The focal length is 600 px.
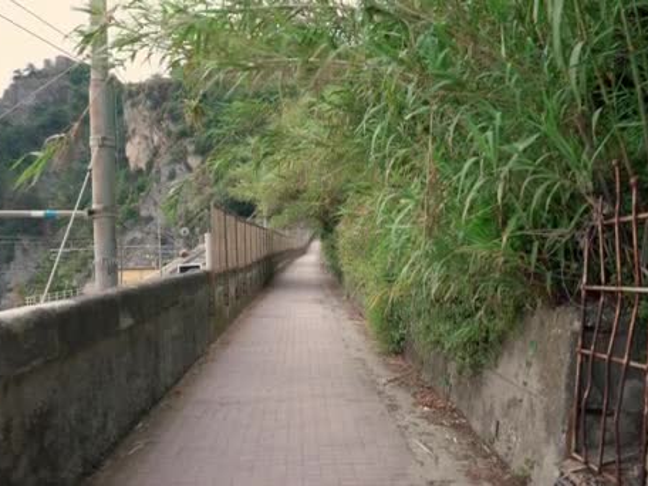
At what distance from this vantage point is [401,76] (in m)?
3.19

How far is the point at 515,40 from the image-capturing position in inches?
113

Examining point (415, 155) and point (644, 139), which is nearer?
point (644, 139)

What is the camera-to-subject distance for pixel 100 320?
4.18 meters

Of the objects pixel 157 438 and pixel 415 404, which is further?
pixel 415 404

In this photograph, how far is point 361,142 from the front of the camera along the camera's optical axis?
4.38 metres

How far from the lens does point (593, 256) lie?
309cm

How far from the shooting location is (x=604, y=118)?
289 centimetres

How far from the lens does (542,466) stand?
3280mm

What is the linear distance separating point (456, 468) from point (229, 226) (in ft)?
32.0

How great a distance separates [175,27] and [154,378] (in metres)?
3.51

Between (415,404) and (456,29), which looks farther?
(415,404)

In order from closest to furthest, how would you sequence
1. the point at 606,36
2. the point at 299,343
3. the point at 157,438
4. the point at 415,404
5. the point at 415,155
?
the point at 606,36 → the point at 415,155 → the point at 157,438 → the point at 415,404 → the point at 299,343

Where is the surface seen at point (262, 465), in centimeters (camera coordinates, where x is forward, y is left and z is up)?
(411, 43, -153)

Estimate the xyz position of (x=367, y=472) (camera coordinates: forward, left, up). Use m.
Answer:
(3.99, -0.29, -1.53)

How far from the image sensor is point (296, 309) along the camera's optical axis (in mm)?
15112

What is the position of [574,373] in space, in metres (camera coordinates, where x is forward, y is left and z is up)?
(3.05, -1.28, -0.66)

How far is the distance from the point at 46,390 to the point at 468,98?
273 cm

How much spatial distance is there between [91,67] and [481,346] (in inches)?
154

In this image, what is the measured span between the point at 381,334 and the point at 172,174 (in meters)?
52.4

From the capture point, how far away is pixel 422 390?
6.30 meters

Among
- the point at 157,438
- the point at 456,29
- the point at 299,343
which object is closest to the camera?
the point at 456,29

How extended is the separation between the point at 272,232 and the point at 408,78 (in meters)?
23.2
